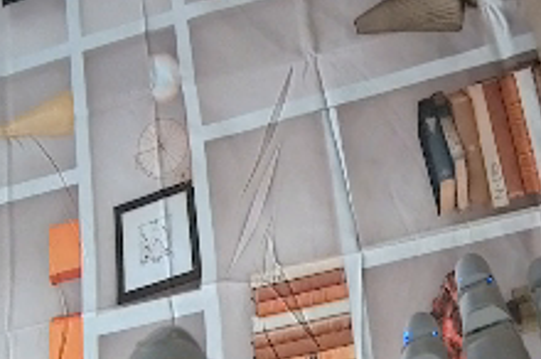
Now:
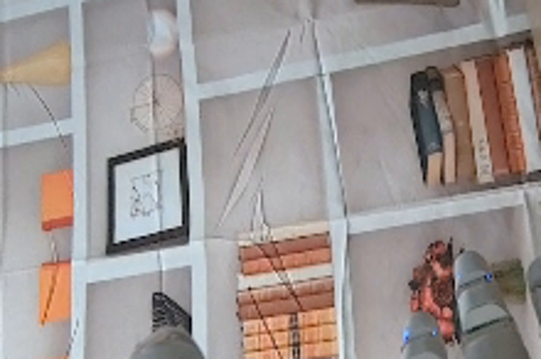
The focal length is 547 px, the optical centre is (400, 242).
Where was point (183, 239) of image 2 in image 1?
[195, 284]
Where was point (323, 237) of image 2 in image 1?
[337, 272]
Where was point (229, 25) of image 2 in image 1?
[232, 65]
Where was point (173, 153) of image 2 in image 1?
[180, 197]
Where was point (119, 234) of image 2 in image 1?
[129, 283]
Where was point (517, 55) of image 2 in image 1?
[525, 75]
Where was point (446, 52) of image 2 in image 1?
[452, 77]
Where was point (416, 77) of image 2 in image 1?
[423, 104]
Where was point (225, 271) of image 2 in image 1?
[239, 314]
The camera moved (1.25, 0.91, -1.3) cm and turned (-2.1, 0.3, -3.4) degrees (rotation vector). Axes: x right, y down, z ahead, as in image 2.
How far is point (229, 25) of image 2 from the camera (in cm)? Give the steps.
Match in image 1: (232, 65)
Lens distortion: small, but non-square pixels can throw off triangulation
Depth ≈ 63.9 cm
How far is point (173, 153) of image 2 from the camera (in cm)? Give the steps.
Match in image 1: (180, 197)
Lens distortion: small, but non-square pixels can throw off triangulation
Depth ≈ 61.7 cm
